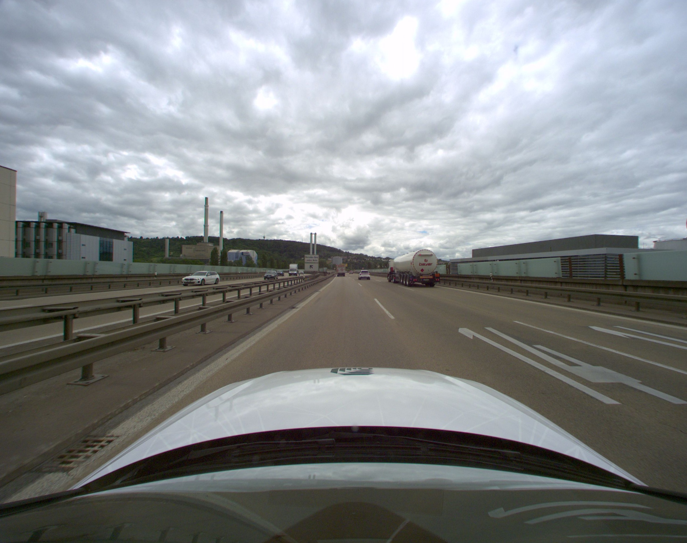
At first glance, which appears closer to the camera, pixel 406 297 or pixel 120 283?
pixel 406 297

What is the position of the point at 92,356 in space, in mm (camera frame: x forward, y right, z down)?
(3068, -3051, 1017)

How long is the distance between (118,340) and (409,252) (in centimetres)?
2605

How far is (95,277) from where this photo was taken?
759 inches

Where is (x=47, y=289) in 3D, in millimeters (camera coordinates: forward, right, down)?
(15383, -17977, 1131)

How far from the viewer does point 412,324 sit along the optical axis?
7.30m

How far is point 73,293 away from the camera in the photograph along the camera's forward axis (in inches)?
631

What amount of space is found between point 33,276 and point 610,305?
29486 millimetres

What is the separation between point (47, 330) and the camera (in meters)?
5.71

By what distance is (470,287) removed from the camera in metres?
20.7

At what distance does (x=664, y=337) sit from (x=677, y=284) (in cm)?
482

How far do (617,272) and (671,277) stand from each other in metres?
1.72

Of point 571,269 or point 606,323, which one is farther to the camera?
point 571,269

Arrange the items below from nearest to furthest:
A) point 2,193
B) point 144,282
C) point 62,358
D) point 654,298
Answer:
point 62,358
point 654,298
point 144,282
point 2,193

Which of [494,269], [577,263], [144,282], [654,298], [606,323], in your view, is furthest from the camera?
[144,282]

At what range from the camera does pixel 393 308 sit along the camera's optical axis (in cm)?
1049

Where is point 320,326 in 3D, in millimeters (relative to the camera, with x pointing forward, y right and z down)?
(7212, -772, 1554)

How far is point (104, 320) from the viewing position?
6871mm

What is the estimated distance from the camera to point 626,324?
702cm

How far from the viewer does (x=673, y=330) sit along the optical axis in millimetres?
6202

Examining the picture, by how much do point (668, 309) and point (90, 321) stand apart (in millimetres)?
17662

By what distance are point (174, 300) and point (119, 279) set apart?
19.8m

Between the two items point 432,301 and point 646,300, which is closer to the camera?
point 646,300
